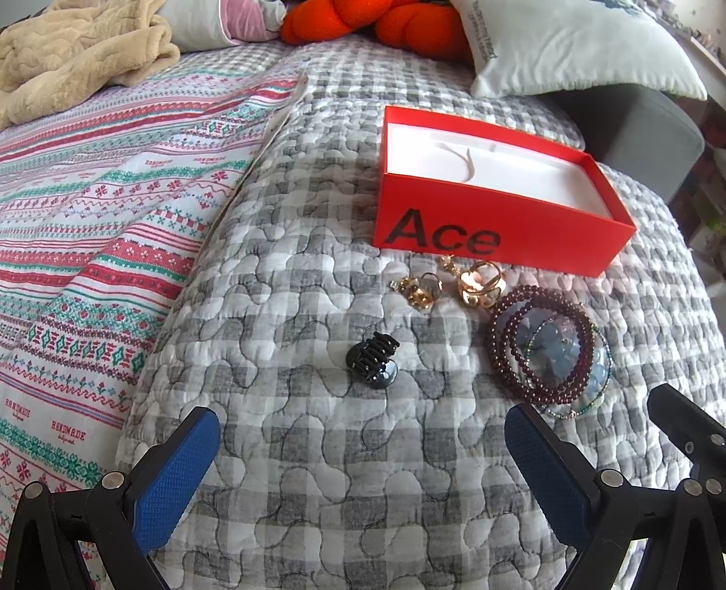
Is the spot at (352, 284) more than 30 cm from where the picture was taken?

no

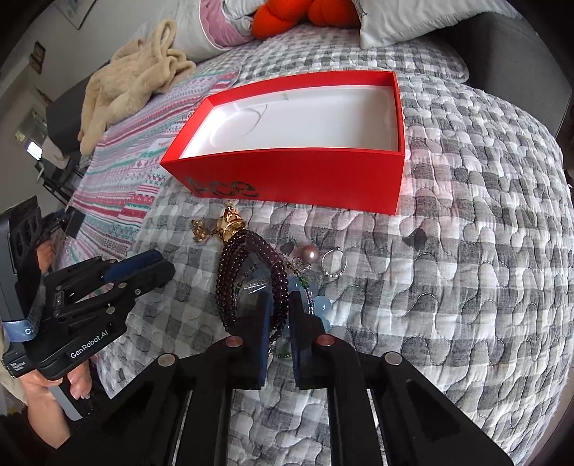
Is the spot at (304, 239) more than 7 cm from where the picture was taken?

yes

